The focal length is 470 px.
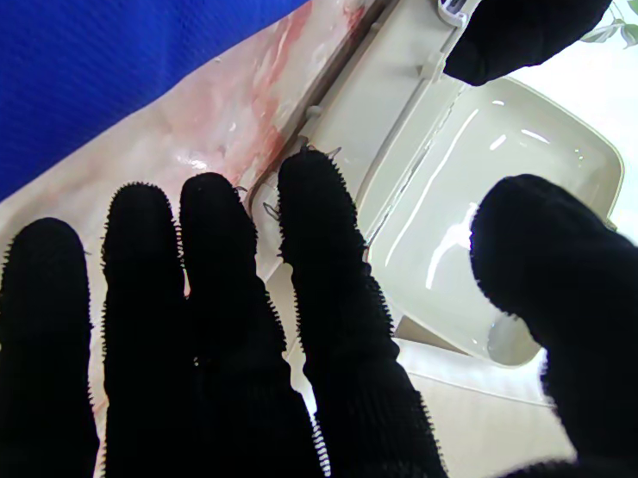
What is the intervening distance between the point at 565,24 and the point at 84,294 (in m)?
0.311

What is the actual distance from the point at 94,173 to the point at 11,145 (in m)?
0.090

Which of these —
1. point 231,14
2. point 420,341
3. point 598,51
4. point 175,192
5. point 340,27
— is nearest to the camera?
point 231,14

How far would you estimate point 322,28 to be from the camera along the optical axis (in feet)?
0.949

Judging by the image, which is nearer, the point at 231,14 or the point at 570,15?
the point at 231,14

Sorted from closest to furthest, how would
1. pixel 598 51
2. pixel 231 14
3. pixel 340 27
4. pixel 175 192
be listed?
pixel 231 14
pixel 175 192
pixel 340 27
pixel 598 51

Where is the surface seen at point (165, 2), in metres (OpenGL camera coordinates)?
(-0.037, 0.057, -0.109)

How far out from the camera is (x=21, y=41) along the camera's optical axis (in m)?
0.070

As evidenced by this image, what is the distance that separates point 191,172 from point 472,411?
0.342 meters

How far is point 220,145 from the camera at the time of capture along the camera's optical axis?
24.6 cm

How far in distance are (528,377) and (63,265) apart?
45.6 centimetres

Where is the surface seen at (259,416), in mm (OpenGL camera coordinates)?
(-11, -33, -87)

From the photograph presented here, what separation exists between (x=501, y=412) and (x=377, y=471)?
0.406 meters

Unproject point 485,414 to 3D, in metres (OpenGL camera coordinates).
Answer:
(0.144, -0.155, -0.439)

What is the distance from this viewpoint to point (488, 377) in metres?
0.457

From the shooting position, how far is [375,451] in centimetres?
8.5

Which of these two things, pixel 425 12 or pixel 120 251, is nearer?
pixel 120 251

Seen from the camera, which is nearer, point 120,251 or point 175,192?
point 120,251

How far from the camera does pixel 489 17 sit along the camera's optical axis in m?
0.313

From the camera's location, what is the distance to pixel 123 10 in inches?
3.68

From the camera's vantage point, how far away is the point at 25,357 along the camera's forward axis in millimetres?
85

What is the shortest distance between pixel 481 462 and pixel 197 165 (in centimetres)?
35.1

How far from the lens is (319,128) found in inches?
13.33
